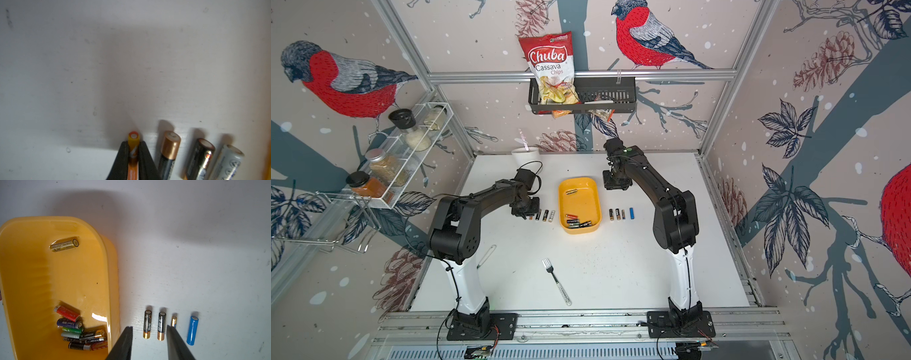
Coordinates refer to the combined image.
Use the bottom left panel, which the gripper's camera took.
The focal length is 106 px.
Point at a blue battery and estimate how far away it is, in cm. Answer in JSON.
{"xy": [192, 329], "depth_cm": 19.1}
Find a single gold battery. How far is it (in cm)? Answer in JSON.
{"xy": [63, 244], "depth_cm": 18.9}
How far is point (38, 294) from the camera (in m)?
0.186
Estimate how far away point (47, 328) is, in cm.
20.6
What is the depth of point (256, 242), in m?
0.172
